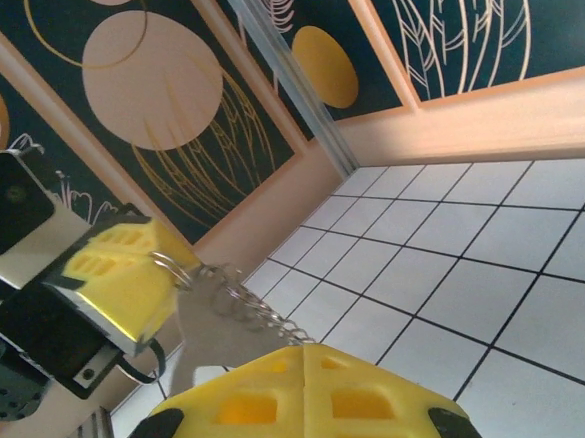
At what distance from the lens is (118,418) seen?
26.35 inches

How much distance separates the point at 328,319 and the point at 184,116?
48.5 centimetres

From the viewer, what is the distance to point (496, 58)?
1.733 feet

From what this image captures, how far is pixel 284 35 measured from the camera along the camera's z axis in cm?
81.3

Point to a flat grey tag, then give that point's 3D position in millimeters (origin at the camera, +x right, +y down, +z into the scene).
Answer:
[204, 332], at (-39, 50, 175)

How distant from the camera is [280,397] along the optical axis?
0.221 feet

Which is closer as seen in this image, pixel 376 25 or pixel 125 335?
pixel 125 335

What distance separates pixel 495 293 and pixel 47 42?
2.520 feet

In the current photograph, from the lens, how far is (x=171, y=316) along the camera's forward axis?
0.185 meters

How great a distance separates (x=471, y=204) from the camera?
56.8 centimetres

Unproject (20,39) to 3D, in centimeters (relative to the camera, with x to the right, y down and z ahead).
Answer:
(-44.1, -29.1, 63.9)

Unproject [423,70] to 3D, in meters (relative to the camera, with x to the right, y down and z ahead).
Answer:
(0.209, -0.237, 0.627)

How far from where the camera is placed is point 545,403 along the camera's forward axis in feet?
1.030

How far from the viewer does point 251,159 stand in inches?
33.42

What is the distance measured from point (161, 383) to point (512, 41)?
73.9cm

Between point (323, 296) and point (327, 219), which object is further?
point (327, 219)

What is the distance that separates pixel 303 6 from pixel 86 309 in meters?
0.698

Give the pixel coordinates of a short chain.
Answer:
(266, 317)

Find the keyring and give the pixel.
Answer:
[172,268]

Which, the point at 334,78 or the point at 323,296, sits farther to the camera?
the point at 334,78
